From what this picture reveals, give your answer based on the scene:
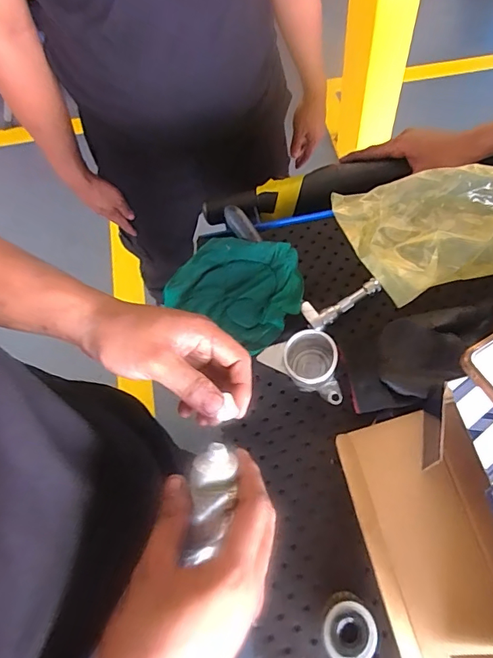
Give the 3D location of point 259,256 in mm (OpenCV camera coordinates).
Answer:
(17, -81, 486)

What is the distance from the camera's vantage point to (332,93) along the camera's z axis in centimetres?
187.7

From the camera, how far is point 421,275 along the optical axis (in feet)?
1.47

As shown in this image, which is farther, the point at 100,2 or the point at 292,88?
the point at 292,88

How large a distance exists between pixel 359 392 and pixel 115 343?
0.761 feet

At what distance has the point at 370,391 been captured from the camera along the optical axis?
17.35 inches

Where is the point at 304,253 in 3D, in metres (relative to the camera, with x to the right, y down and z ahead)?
(0.070, -0.092, 0.525)

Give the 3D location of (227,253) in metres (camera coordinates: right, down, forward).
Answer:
(-0.018, -0.085, 0.495)

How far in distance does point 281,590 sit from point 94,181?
73.5cm

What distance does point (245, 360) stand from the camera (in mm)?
379

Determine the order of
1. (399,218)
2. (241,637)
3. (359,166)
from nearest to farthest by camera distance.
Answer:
(241,637)
(399,218)
(359,166)

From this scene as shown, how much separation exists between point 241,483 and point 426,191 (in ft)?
1.26

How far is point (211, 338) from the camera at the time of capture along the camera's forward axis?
1.230ft

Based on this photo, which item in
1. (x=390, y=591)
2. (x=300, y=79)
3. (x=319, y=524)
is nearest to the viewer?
(x=390, y=591)

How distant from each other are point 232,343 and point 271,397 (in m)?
0.11

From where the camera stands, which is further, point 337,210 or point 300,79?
point 300,79

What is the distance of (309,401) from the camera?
1.490 ft

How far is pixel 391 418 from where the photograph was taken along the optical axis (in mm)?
428

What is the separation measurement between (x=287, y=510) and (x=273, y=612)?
2.93 inches

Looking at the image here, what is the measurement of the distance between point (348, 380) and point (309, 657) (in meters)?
0.22

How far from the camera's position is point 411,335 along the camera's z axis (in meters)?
0.45

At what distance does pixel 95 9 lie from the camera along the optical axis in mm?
635

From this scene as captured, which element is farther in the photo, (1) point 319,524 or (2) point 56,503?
(1) point 319,524
